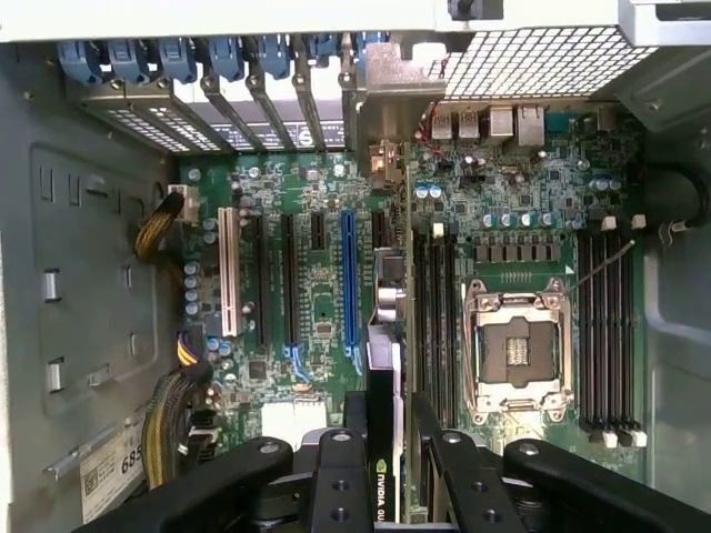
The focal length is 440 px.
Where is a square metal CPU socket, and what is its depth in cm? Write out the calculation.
Pixel: (517, 350)
Endpoints: (516, 294), (518, 410)
Span in pixels = sqrt((518 - 516)^2 + (410 - 294)^2) = 116 px
Actual span: about 8.2 cm
Distance = focal length * actual span / span in pixels = 440 * 8.2 / 116 = 31.1 cm
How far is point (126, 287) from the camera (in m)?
0.242
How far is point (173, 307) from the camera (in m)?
0.299
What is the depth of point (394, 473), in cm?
15.2
